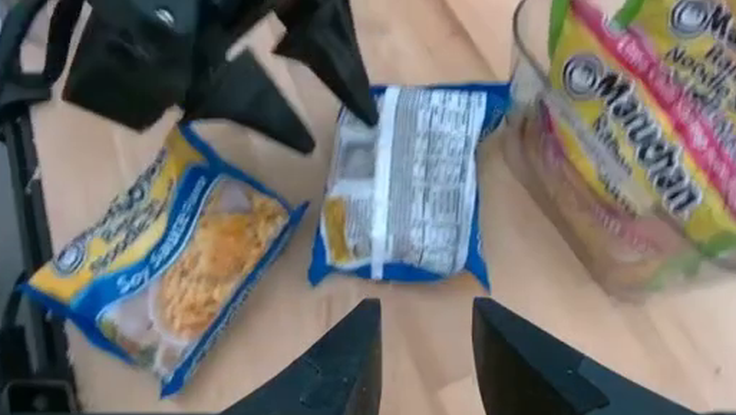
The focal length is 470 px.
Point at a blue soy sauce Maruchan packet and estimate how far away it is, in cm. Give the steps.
Position in the image: (151, 277)
Endpoints: (96, 346), (231, 165)
Size in pixels = √((231 - 96)² + (346 - 165)²) = 226 px
Actual size ≈ 12.9 cm
Depth = focal length · actual size / size in pixels = 470 · 12.9 / 226 = 26.8 cm
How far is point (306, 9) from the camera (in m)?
0.205
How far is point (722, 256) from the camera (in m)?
0.187
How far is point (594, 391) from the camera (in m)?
0.064
